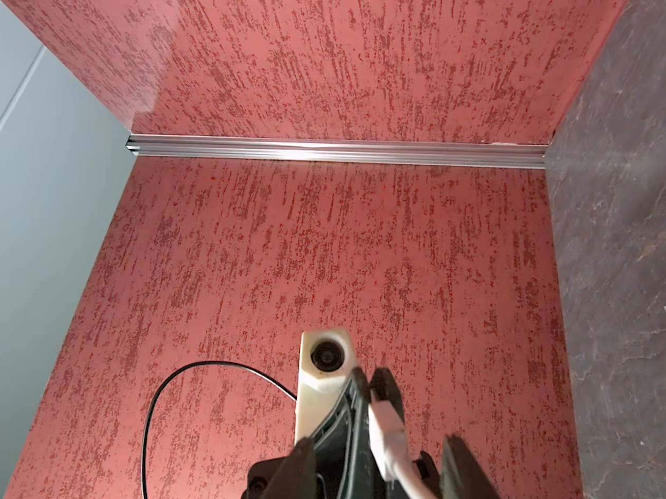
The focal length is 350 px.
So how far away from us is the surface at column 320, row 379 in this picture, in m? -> approximately 0.213 meters
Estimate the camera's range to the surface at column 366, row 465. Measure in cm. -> approximately 8.3 centimeters
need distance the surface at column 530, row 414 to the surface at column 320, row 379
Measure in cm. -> approximately 51.3 centimeters
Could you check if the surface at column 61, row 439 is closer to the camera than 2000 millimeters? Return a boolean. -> true
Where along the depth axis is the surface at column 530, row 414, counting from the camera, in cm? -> approximately 55.1 centimeters
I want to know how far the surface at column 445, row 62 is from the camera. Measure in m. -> approximately 0.583 meters
